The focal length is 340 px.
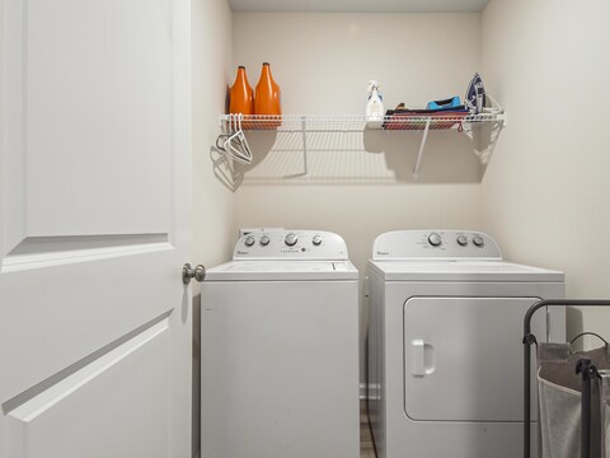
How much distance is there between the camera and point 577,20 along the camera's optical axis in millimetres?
1386

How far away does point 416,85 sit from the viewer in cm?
226

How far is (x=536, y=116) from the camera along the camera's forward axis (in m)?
1.66

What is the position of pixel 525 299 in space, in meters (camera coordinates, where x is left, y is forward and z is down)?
(-0.88, 1.35, 0.28)

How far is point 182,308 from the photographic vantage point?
1031mm

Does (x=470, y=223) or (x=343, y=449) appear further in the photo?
(x=470, y=223)

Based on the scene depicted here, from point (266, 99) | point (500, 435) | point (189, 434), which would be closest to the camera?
point (189, 434)

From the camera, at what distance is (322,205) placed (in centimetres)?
227

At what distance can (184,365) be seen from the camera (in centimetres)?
105

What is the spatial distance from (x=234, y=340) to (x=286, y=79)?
5.55 feet

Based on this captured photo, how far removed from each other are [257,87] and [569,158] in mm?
1656

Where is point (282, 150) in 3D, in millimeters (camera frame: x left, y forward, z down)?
(150, 2266, -522)

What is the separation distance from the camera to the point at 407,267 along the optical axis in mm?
1583

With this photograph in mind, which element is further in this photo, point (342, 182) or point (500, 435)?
point (342, 182)

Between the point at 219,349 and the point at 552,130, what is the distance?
1.76 m

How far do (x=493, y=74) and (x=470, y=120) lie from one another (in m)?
0.35

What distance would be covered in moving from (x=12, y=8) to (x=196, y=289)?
127 centimetres

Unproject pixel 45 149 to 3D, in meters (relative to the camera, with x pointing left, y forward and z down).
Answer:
(0.39, 0.51, -0.12)

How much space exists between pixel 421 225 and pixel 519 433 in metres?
1.24

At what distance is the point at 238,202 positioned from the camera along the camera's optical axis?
7.45 ft

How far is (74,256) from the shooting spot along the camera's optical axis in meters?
0.57

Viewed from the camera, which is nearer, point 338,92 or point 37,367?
point 37,367

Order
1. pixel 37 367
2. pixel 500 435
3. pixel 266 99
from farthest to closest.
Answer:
pixel 266 99
pixel 500 435
pixel 37 367
